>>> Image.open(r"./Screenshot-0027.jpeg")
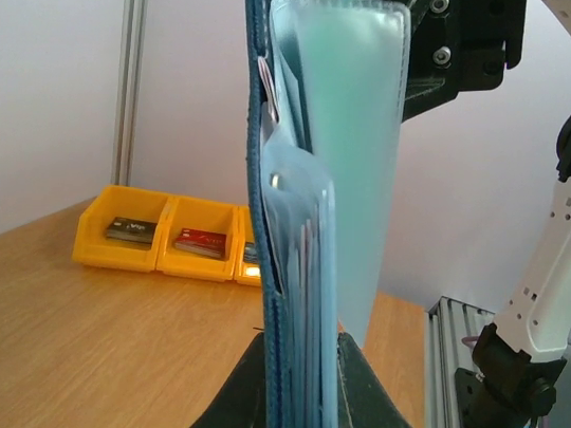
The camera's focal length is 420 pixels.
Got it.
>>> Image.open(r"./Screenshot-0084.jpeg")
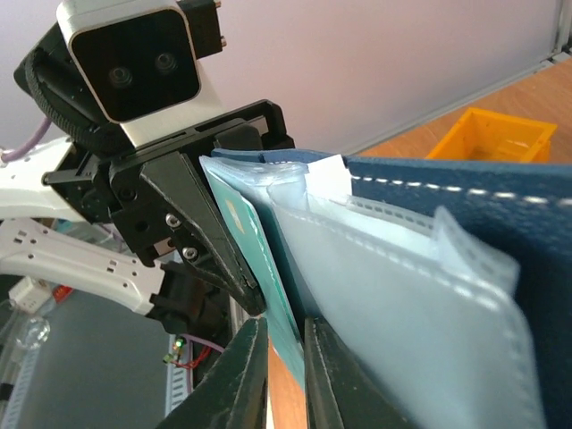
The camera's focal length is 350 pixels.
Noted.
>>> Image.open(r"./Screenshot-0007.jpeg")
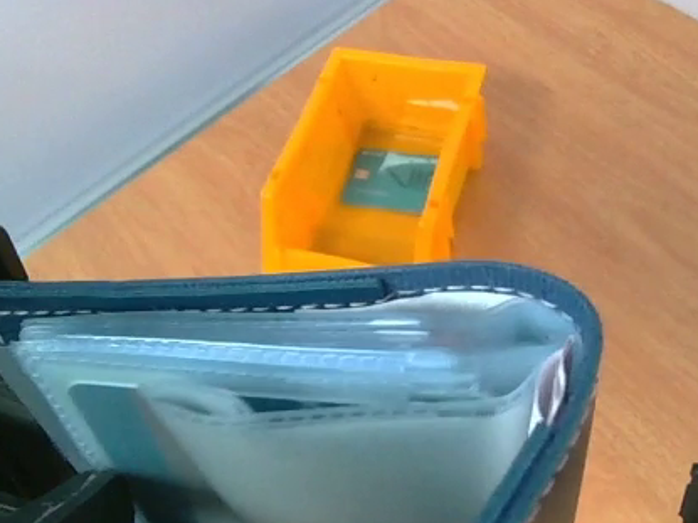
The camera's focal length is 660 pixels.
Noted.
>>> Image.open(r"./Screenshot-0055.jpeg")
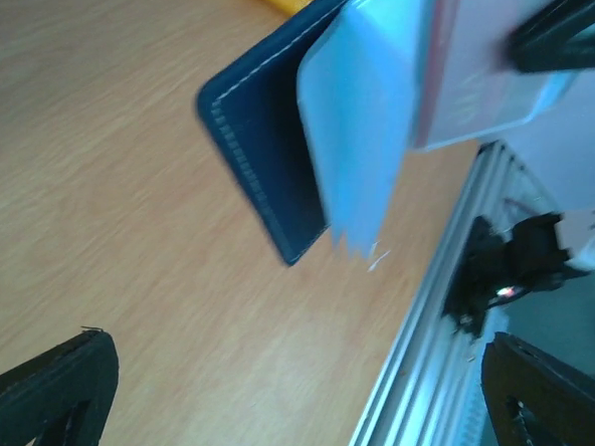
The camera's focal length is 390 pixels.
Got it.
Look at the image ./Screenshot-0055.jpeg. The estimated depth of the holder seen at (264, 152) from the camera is 10.2 cm.
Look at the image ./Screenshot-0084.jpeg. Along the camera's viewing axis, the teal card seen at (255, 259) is 11.0 cm out.
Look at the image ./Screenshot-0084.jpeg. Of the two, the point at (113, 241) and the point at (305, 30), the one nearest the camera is the point at (305, 30).
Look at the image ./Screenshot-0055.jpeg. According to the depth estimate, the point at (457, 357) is 51.9 cm from the camera.
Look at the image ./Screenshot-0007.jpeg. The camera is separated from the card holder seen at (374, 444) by 7.6 cm.
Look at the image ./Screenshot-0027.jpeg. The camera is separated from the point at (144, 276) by 66.6 cm.
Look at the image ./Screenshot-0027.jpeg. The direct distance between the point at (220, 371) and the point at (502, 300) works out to 56.3 cm.
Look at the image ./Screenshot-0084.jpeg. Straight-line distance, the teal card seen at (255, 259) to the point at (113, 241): 78.6 cm.
